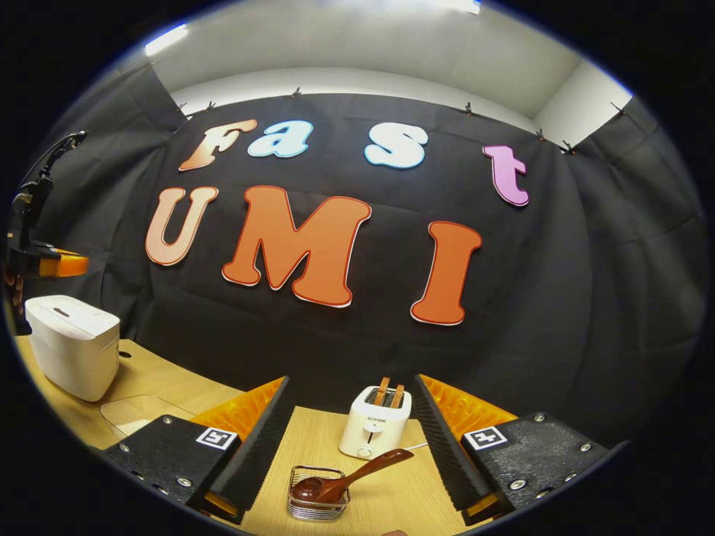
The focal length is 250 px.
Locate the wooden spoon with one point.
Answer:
[351, 479]

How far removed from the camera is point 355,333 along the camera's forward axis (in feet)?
1.85

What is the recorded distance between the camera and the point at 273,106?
0.69 meters

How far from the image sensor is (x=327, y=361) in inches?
22.17

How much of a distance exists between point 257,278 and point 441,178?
0.59 m

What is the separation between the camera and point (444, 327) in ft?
1.85

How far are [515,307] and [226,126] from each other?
4.047ft

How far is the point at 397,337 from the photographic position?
56.5cm

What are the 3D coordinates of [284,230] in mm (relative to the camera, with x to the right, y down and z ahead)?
(-185, -109, 579)

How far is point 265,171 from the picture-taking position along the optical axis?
61.8cm

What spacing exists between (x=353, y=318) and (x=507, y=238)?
0.51 metres

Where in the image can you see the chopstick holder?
[318,508]

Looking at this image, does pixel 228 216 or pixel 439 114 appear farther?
pixel 439 114

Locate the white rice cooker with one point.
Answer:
[74,344]

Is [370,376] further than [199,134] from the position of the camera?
No

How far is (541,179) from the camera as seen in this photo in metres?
0.64

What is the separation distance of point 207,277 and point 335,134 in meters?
0.62

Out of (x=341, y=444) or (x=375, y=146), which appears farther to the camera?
(x=375, y=146)

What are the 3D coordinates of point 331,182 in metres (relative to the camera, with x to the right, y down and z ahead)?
(-0.070, -0.267, 0.614)

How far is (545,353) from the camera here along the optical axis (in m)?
0.52
